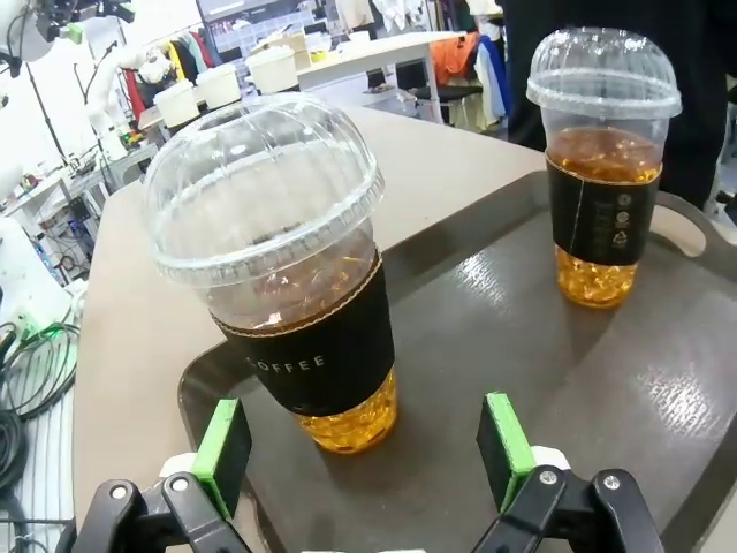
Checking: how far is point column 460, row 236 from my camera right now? 13.6 inches
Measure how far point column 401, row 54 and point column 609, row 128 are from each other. 84.6 inches
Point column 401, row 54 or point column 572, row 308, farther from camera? Point column 401, row 54
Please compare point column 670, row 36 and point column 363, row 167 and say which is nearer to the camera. Point column 363, row 167
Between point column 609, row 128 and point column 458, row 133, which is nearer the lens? Point column 609, row 128
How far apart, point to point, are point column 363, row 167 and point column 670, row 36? 20.5 inches
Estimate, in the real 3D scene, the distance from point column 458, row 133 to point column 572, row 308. 16.3 inches
